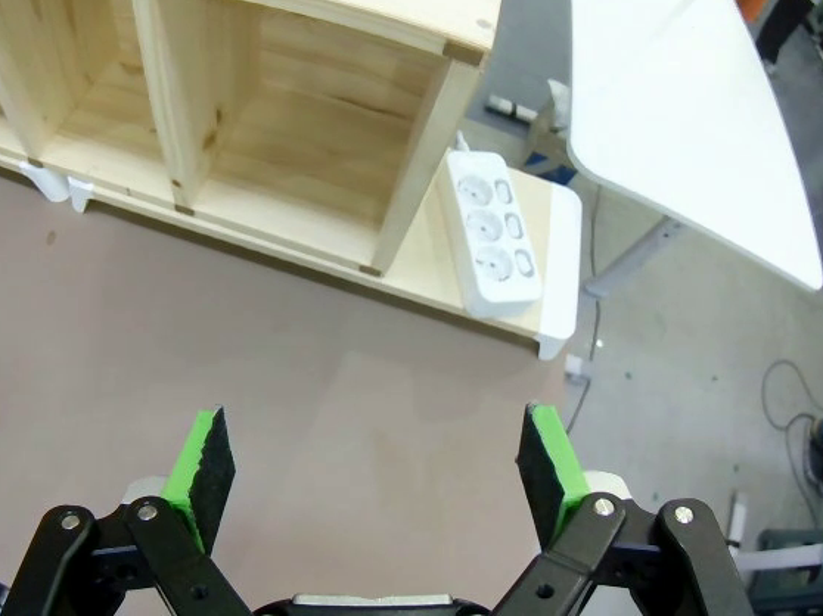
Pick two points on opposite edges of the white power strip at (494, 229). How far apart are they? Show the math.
True span: about 8.0 cm
Endpoints: (449, 240), (524, 223)
Span in pixels = sqrt((524 - 449)^2 + (240 - 223)^2) = 77 px
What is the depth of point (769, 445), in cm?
160.2
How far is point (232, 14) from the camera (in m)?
0.418
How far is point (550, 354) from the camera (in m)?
0.557
